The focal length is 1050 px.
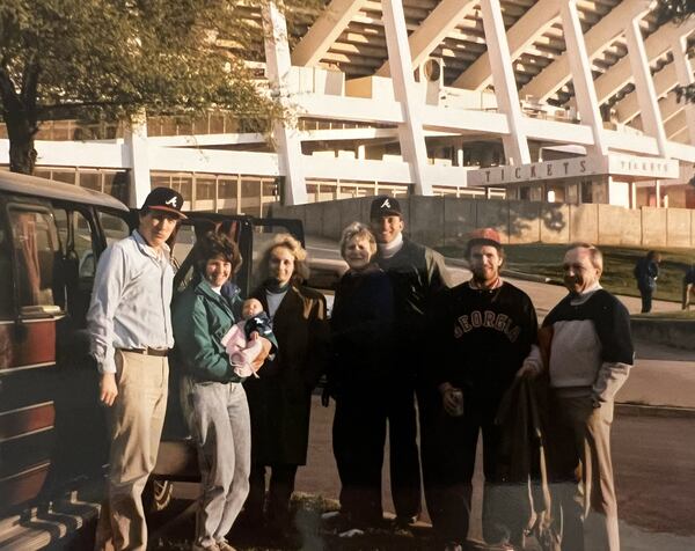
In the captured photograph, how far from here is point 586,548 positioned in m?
3.96

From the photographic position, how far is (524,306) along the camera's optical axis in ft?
12.7

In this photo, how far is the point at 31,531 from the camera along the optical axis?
141 inches

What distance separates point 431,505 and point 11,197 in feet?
6.38

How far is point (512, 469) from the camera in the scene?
3.90 metres

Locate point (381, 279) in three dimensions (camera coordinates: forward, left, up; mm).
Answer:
(3889, -127, -15)

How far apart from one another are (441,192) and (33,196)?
1.46 meters

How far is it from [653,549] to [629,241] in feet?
4.17

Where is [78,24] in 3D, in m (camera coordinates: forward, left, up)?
(3.50, 0.90, 0.84)

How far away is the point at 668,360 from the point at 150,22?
2148 mm

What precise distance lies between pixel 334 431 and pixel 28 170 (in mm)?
1509

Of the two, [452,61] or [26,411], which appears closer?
[26,411]

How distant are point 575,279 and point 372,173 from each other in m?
0.87

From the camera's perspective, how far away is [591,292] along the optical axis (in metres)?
3.76

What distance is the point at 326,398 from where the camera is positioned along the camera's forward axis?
4.07 metres

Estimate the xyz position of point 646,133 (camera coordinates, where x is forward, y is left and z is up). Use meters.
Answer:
(3.84, -1.10, 0.52)

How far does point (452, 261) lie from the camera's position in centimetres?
386

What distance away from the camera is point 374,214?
384cm

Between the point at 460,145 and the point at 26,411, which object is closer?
the point at 26,411

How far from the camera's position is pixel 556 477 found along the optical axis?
3896mm
